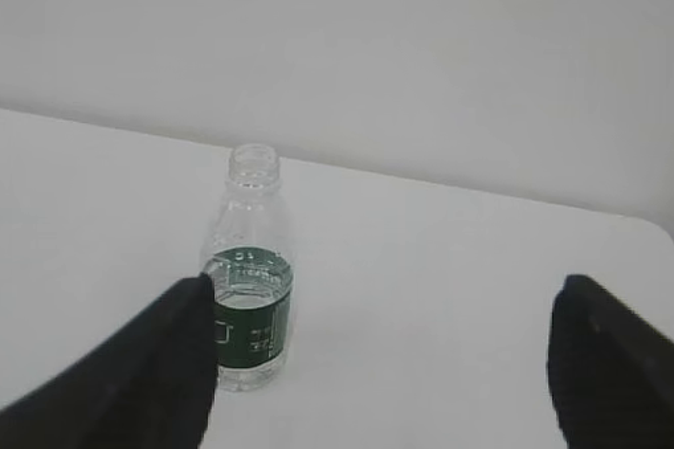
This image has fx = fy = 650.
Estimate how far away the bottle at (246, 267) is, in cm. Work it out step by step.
True span ≈ 5.3 cm
Endpoints: (204, 271), (291, 263)
Apparent span = sqrt((291 - 204)^2 + (271 - 263)^2) = 87 px
Distance from the camera = focal length * true span / apparent span = 650 * 5.3 / 87 = 39.6 cm
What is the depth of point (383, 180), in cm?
69.2
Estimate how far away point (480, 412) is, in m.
0.46
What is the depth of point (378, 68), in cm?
66.0
